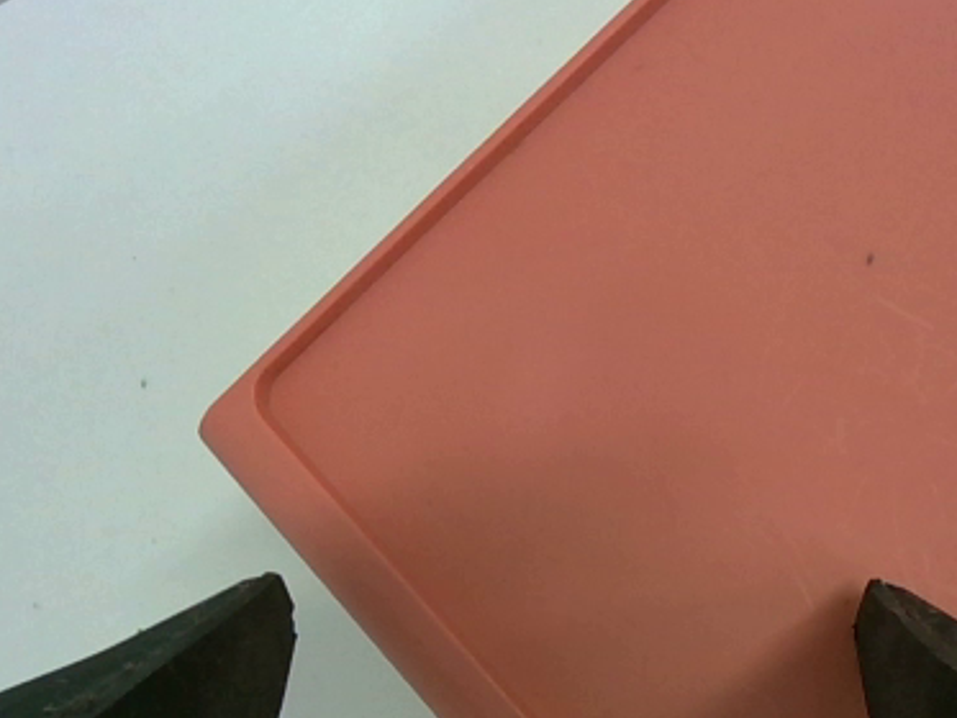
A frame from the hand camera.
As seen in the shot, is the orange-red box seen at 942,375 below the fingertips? no
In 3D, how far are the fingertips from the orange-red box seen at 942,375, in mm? 65
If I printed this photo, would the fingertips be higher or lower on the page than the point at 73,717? higher
